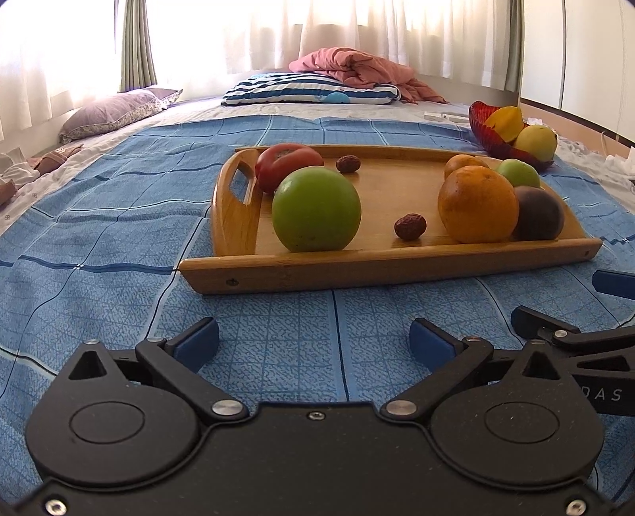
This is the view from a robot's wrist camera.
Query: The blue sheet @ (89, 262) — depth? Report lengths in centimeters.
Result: Maybe 20.2cm.
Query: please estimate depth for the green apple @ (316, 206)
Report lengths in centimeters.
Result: The depth is 17.3cm.
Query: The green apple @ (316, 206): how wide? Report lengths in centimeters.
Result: It's about 5.6cm across.
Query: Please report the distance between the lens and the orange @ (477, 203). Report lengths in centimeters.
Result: 18.7cm.
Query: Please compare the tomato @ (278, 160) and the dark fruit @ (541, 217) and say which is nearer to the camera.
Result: The dark fruit is nearer.
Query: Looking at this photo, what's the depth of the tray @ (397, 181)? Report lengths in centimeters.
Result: It's about 32.0cm away.
